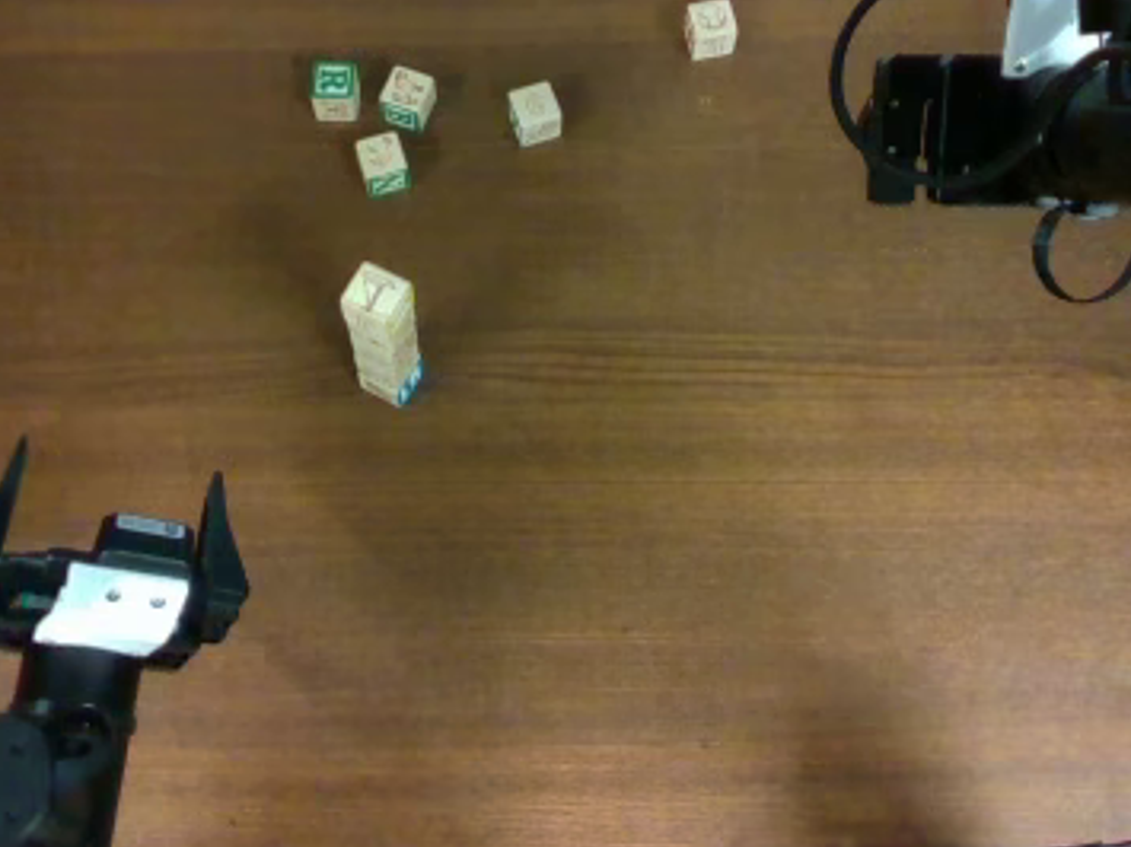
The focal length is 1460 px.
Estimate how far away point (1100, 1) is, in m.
0.551
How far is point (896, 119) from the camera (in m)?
0.657
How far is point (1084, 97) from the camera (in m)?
0.577
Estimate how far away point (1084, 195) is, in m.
0.598
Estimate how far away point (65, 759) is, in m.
0.615
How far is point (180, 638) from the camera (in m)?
0.706
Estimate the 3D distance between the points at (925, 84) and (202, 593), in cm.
43.2
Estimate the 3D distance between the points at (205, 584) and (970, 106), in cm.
43.5
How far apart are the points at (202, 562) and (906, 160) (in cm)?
41.4
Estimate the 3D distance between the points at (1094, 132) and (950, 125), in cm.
8.4
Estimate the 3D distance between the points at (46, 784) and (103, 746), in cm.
8.6
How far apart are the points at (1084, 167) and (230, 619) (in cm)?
45.8
